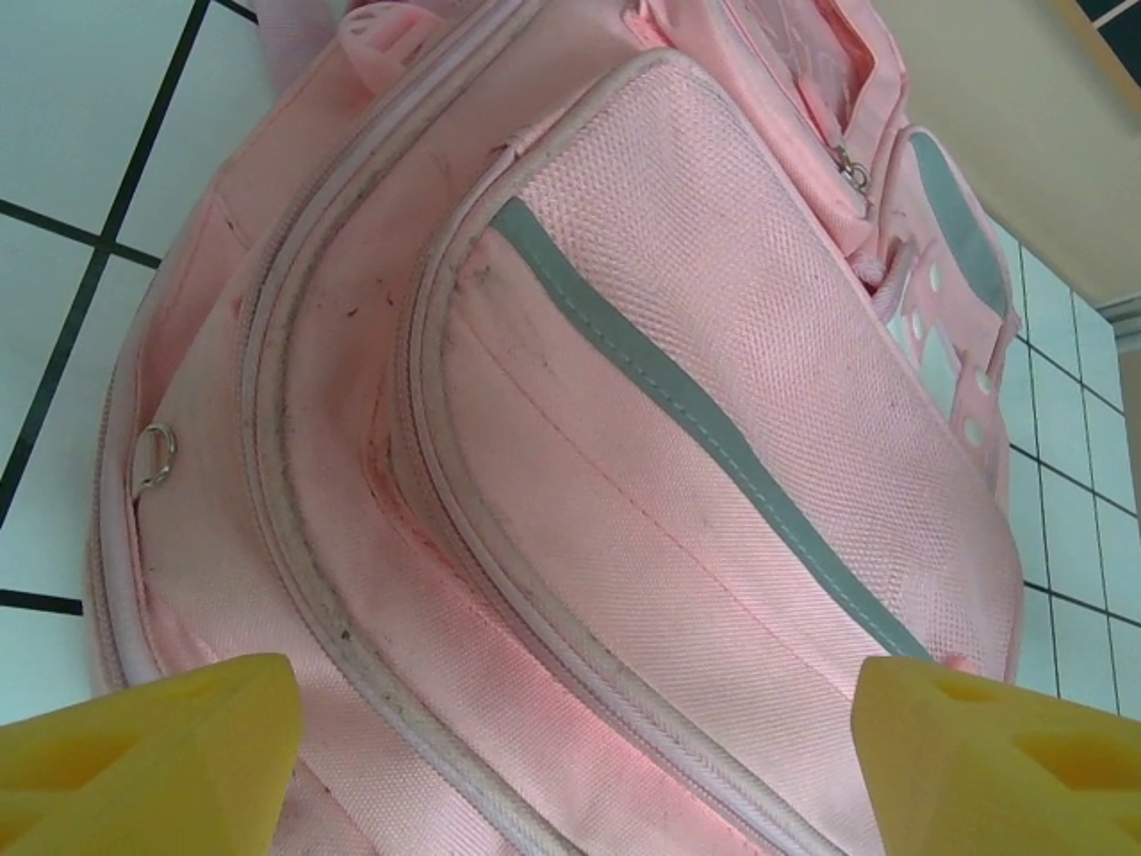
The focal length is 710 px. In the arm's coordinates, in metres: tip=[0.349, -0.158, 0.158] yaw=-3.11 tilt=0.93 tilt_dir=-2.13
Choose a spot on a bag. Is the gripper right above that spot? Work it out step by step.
Bag: pixel (678, 411)
Spot straight below the gripper: (423, 671)
Offset right in the picture ≈ 0.046 m
Offset up in the picture ≈ 0.054 m
Picture right, in the arm's axes = (cos(yaw), sin(yaw)) = (cos(-3.11), sin(-3.11)) = (-1.000, -0.032)
Picture up, in the arm's axes = (-sin(yaw), cos(yaw)) = (0.032, -1.000)
Move = offset right × picture right + offset up × picture up = 0.046 × (-1.000, -0.032) + 0.054 × (0.032, -1.000) = (-0.044, -0.055) m
Target = tip + move = (0.349, -0.158) + (-0.044, -0.055) = (0.305, -0.213) m
Length of the move = √((-0.044)² + (-0.055)²) = 0.070 m
Lined up (within 0.02 m)? 0.070 ≥ 0.02, so no
